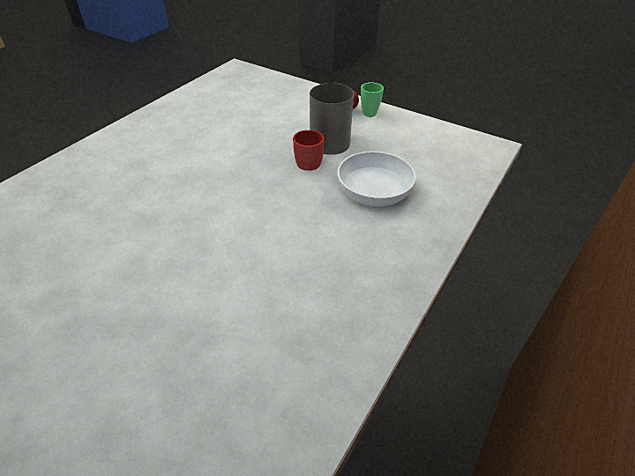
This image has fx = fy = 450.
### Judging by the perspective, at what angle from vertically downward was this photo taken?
About 46 degrees.

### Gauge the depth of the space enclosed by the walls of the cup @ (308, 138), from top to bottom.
About 50 millimetres.

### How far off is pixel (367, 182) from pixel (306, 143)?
About 139 millimetres.

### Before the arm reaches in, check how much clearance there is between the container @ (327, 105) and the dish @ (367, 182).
About 50 millimetres.

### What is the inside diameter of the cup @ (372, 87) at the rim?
About 42 millimetres.

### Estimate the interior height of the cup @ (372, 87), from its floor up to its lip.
About 58 millimetres.

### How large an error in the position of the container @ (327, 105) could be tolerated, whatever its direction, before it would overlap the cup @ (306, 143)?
About 13 millimetres.

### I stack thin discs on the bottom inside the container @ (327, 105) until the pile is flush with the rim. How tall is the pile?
About 103 millimetres.

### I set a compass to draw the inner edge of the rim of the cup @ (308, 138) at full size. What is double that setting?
About 49 millimetres.

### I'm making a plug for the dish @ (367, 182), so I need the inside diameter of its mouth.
About 129 millimetres.

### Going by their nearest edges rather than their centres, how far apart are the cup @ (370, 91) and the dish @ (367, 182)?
About 166 millimetres.

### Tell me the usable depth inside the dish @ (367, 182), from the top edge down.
About 26 millimetres.

